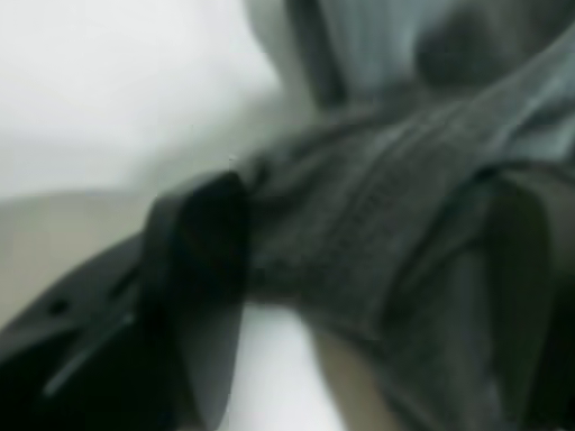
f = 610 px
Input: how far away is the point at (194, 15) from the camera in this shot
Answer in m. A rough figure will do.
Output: 0.13 m
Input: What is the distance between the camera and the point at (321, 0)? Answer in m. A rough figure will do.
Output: 0.12 m
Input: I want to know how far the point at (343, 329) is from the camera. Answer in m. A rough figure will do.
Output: 0.11 m
